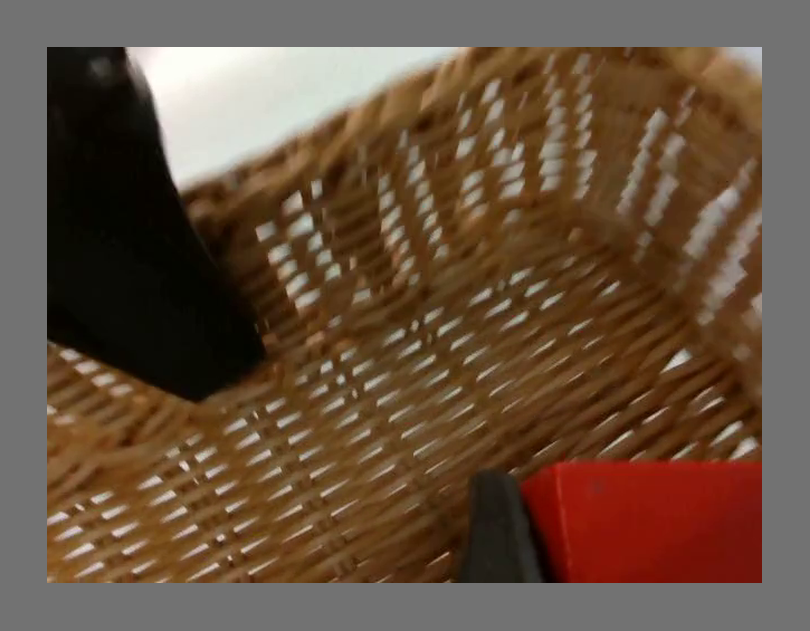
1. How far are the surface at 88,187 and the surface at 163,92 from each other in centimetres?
40
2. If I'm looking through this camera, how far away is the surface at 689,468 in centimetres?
10
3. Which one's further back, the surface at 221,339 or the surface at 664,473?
surface at 221,339
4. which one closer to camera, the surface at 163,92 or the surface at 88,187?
surface at 88,187
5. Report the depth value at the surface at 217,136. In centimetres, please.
48
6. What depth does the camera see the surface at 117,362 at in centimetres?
16
